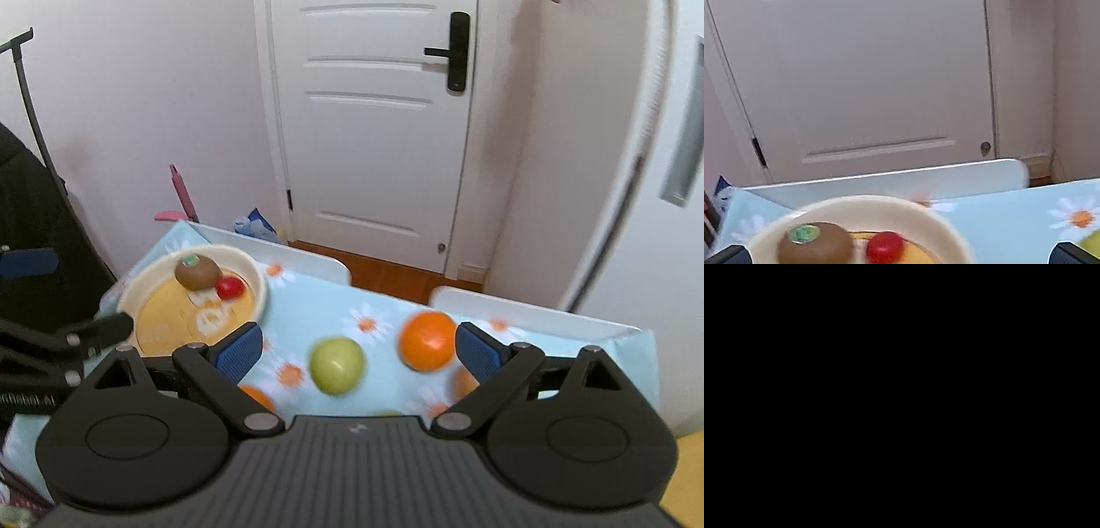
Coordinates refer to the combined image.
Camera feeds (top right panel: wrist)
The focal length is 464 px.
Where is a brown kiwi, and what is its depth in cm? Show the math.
Position in the image: (815, 251)
Edge pixels: (776, 254), (854, 248)
Size in the image = √((854 − 776)² + (254 − 248)²) = 78 px
Physical size ≈ 6.3 cm
Depth = focal length × physical size / size in the image = 464 × 6.3 / 78 = 37.5 cm
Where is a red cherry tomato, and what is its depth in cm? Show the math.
Position in the image: (885, 251)
Edge pixels: (865, 245), (902, 258)
Size in the image = √((902 − 865)² + (258 − 245)²) = 39 px
Physical size ≈ 3.1 cm
Depth = focal length × physical size / size in the image = 464 × 3.1 / 39 = 36.9 cm
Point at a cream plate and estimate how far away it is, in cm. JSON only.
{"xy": [956, 242], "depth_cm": 34.2}
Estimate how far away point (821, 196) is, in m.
0.423
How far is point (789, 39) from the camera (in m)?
1.260
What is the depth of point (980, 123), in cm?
142.6
